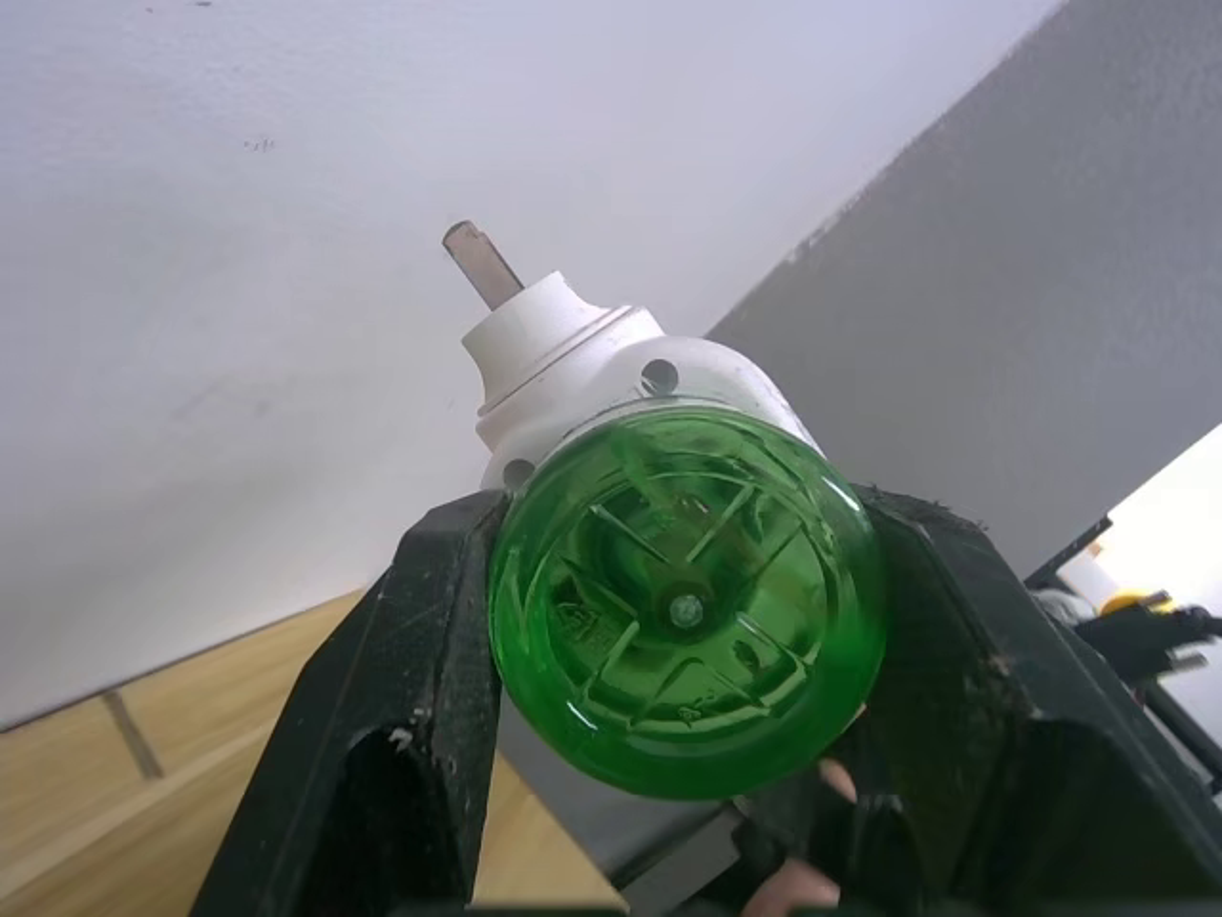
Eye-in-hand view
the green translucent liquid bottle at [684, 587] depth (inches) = 3
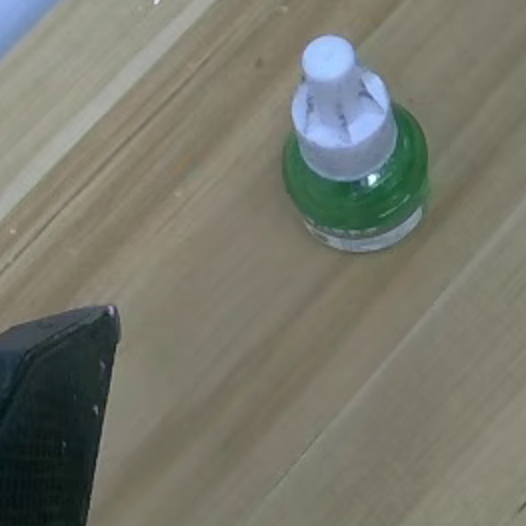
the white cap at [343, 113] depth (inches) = 9
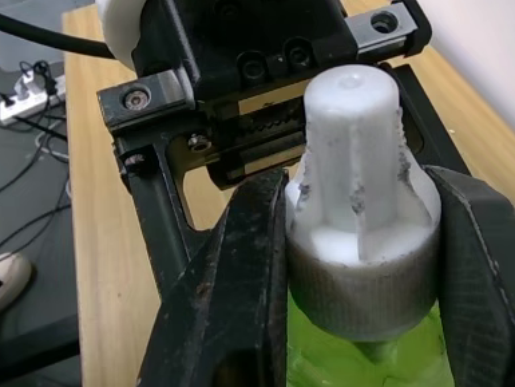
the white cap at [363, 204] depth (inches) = 3
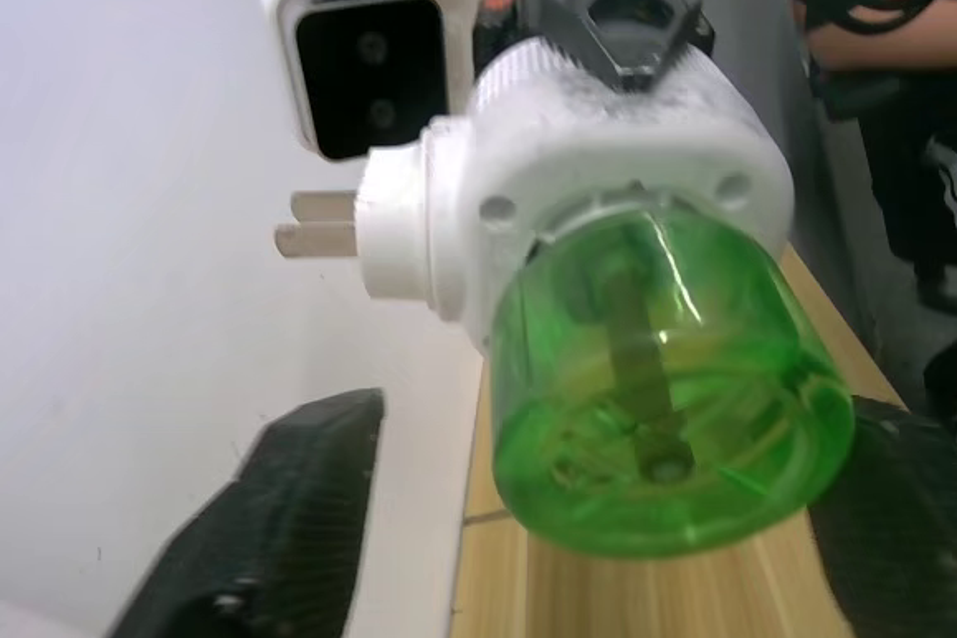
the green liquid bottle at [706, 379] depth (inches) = 3
